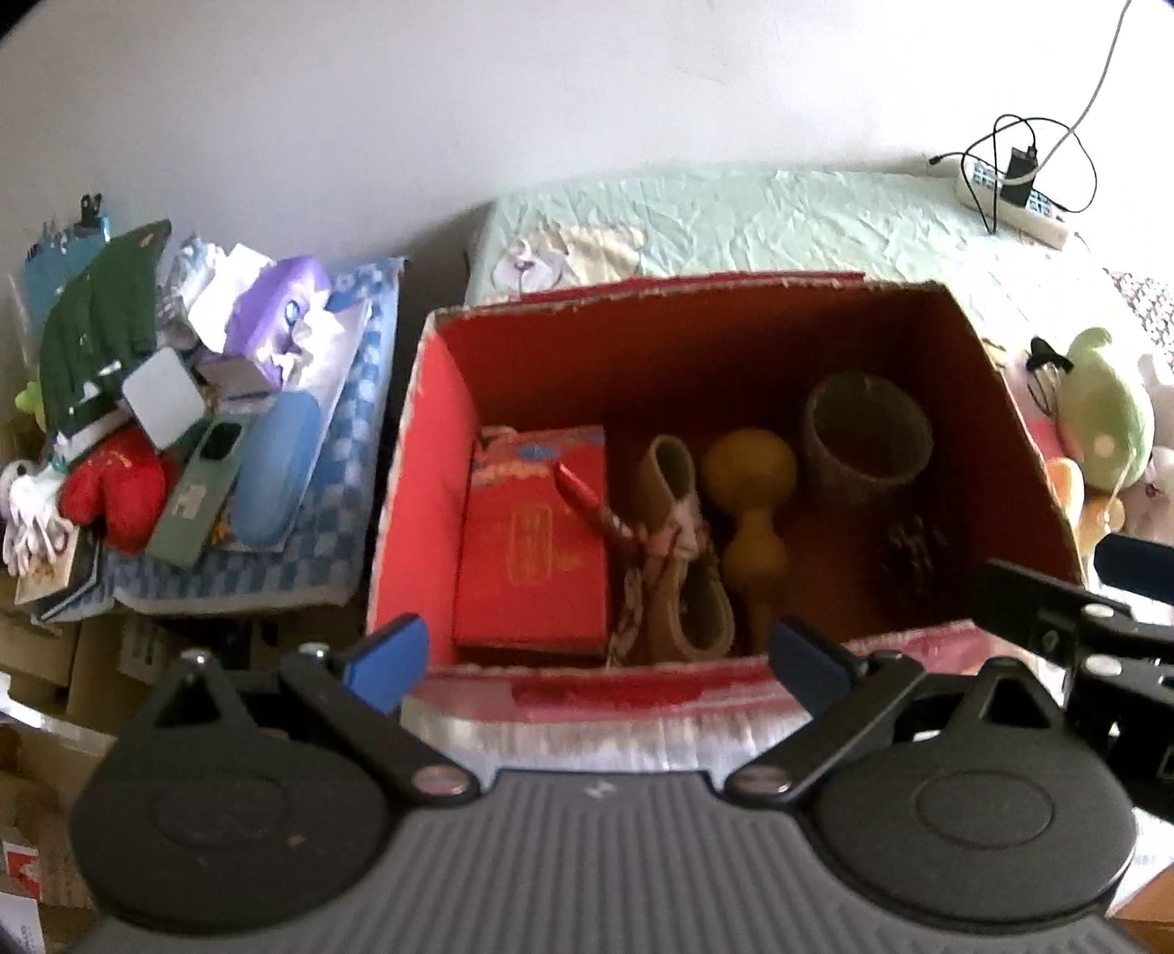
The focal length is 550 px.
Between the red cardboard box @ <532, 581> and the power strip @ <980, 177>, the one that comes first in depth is the red cardboard box.
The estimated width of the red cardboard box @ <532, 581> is 0.079 m.
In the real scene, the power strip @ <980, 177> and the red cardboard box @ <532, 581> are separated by 0.702 m, point to point.
